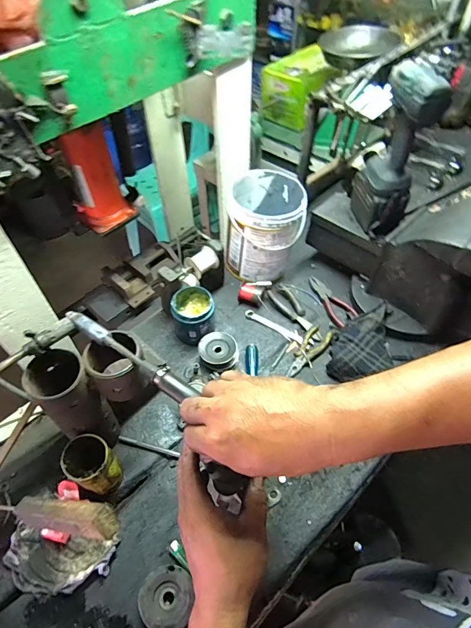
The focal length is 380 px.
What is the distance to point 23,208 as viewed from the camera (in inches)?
86.07

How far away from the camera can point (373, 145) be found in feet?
3.690

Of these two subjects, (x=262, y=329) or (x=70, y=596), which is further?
(x=262, y=329)

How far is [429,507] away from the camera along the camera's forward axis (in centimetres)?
147.1

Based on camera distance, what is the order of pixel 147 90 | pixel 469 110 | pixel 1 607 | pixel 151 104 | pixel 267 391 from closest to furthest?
pixel 267 391
pixel 1 607
pixel 147 90
pixel 151 104
pixel 469 110

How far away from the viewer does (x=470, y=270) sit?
0.671 meters

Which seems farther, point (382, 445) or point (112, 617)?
point (112, 617)

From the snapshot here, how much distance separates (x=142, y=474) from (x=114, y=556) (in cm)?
13.9

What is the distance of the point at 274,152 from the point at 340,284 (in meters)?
0.867

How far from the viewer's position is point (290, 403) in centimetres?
31.4

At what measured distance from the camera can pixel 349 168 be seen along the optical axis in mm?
1117

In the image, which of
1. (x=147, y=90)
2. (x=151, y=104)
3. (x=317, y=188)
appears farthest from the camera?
(x=317, y=188)

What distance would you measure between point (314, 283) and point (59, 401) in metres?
0.671

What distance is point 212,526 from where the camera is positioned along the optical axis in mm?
353

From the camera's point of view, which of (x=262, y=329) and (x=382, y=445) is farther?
(x=262, y=329)

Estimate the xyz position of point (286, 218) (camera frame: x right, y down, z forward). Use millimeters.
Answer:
(108, -202, 834)

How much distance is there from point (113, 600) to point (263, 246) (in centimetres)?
73.3

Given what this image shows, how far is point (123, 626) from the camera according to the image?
53.9cm

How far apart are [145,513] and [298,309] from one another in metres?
0.551

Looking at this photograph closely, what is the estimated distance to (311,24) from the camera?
1611mm

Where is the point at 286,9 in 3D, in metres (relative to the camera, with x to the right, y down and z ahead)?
(0.200, -1.230, 1.641)

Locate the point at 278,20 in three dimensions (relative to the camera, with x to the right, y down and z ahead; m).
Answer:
(0.175, -1.207, 1.670)

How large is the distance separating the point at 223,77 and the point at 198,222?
2.886 ft
